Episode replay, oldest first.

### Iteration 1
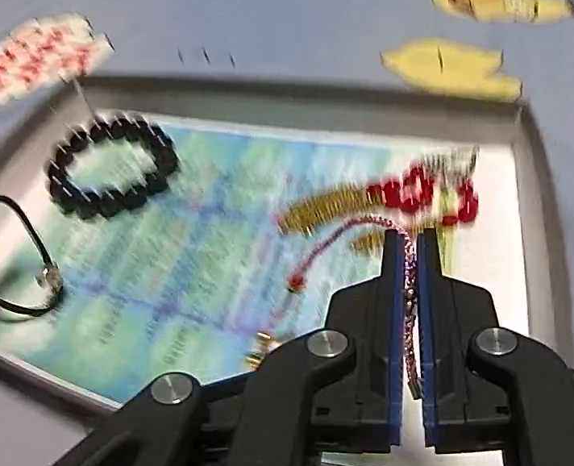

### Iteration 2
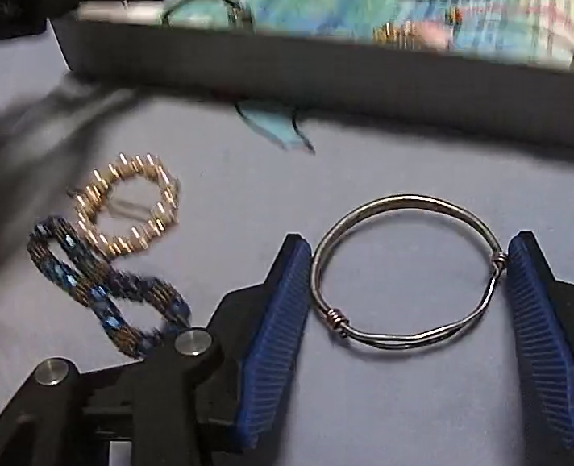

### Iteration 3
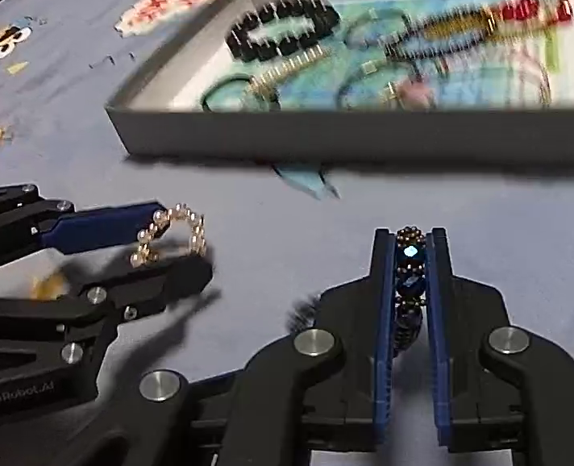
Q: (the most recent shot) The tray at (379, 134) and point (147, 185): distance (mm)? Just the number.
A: 141
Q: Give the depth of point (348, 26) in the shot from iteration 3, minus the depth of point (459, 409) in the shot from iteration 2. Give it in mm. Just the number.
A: 220
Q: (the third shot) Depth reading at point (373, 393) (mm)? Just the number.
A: 73
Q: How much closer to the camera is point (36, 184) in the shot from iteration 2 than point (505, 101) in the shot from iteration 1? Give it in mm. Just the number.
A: 45
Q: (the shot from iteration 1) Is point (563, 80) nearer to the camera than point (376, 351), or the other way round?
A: point (376, 351)
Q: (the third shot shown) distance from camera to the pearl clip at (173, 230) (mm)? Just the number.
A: 241
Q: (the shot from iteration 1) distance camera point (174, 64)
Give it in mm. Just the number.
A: 358
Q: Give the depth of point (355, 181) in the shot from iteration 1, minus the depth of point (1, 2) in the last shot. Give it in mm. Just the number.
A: -447
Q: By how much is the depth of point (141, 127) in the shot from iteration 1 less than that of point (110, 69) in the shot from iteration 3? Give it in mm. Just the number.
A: 111
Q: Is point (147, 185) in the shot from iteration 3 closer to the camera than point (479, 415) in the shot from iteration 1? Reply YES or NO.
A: NO
